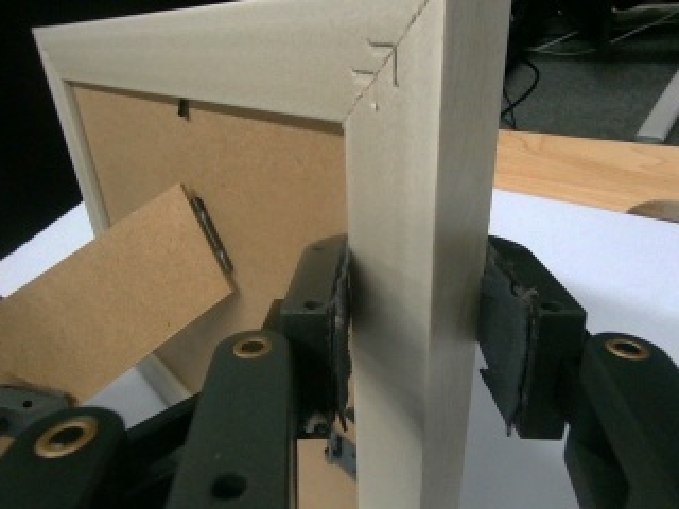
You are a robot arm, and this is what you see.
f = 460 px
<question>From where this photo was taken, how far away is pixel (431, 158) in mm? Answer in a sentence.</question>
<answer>It's roughly 74 mm from the lens.</answer>
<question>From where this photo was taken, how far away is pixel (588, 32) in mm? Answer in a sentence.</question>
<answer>It's roughly 1440 mm from the lens.</answer>
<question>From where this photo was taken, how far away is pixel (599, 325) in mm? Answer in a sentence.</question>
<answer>It's roughly 224 mm from the lens.</answer>
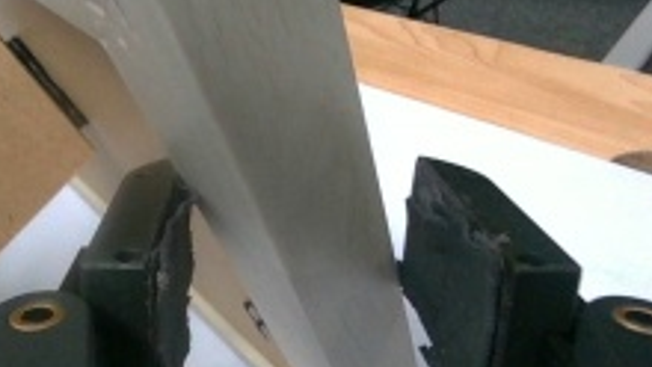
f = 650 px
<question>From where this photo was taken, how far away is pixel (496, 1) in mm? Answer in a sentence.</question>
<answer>It's roughly 1528 mm from the lens.</answer>
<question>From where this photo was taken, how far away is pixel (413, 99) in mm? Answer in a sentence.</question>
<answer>It's roughly 375 mm from the lens.</answer>
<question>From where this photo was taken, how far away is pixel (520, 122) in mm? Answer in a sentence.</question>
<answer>It's roughly 353 mm from the lens.</answer>
